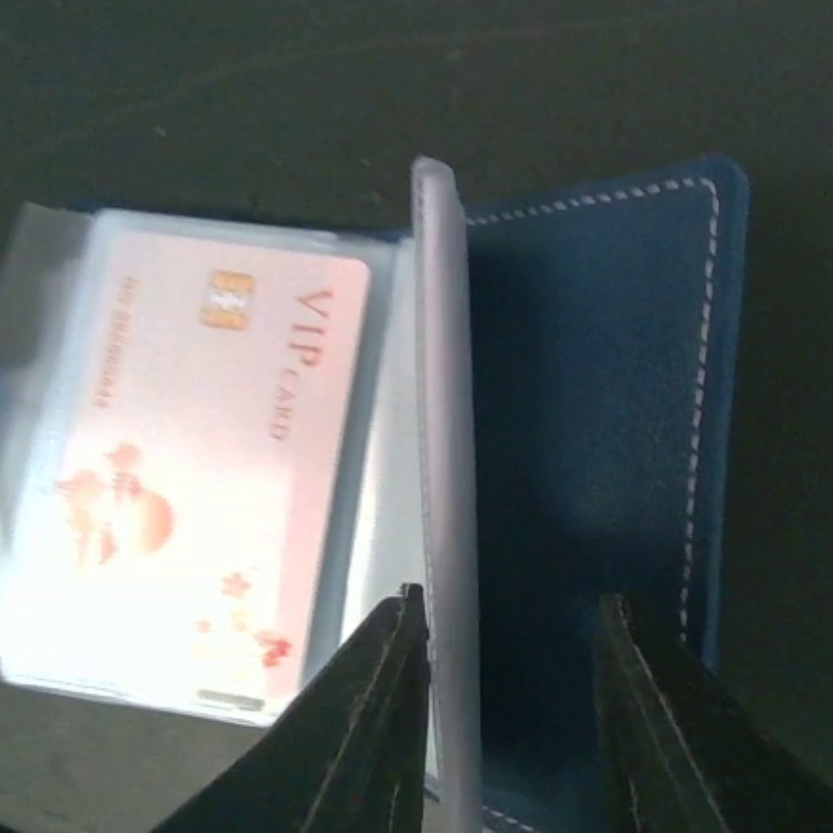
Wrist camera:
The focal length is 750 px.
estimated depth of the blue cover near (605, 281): 11.4 centimetres
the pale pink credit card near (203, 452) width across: 5.5 centimetres
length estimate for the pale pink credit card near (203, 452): 8.4 centimetres
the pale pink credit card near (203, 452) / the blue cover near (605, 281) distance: 8.5 centimetres
